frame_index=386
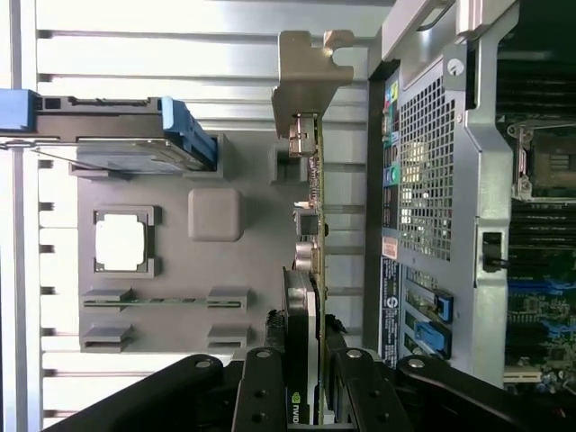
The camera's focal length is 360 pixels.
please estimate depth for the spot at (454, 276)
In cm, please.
19.3 cm
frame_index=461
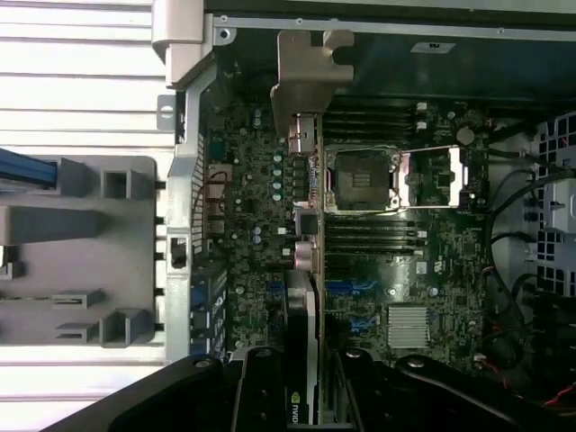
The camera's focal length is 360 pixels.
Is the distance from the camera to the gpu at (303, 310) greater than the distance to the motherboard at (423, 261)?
nope
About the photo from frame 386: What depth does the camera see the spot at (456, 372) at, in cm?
9.7 cm
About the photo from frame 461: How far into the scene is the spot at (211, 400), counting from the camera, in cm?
9.5 cm
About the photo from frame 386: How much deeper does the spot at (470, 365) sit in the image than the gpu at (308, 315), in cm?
4.2 cm
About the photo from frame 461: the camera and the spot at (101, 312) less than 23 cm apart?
nope
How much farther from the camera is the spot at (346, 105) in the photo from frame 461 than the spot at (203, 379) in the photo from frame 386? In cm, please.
28.9 cm
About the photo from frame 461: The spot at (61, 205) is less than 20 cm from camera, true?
nope
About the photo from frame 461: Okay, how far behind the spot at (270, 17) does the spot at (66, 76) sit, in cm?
16.0 cm
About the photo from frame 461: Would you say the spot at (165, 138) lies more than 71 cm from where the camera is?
nope
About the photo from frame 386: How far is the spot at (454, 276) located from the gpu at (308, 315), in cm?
10.3 cm
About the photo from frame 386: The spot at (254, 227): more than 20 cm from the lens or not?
yep
